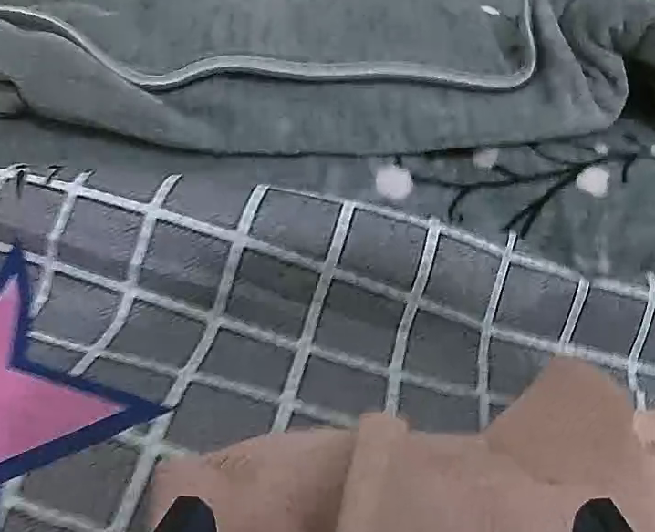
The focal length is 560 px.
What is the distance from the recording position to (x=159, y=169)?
270 mm

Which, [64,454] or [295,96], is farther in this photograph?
[295,96]

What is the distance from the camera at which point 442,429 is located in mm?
218

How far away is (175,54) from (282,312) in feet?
0.546

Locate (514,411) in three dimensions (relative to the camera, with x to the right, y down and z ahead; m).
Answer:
(0.076, 0.058, 0.213)

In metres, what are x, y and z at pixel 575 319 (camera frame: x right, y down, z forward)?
(0.124, 0.025, 0.263)

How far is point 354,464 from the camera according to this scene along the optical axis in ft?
0.545

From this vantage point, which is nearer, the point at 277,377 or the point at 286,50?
the point at 277,377

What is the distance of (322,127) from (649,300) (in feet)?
0.637

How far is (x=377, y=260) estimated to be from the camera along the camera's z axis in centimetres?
25.9

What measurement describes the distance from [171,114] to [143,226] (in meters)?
0.072

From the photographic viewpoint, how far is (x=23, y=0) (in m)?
0.335

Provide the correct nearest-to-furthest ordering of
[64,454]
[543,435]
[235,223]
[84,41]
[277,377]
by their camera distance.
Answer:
[64,454], [543,435], [277,377], [235,223], [84,41]

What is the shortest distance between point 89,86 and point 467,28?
222 mm

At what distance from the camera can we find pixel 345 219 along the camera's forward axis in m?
0.263

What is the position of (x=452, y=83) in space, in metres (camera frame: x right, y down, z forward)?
(0.066, -0.104, 0.297)

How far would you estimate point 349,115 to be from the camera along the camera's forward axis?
0.292 meters

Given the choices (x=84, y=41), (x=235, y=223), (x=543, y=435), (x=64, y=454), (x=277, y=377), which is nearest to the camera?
(x=64, y=454)

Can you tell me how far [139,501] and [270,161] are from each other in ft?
0.610

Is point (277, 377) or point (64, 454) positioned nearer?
point (64, 454)

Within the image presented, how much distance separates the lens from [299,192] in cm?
27.2

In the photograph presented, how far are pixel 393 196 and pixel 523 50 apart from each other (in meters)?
0.123

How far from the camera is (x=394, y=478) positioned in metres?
0.166
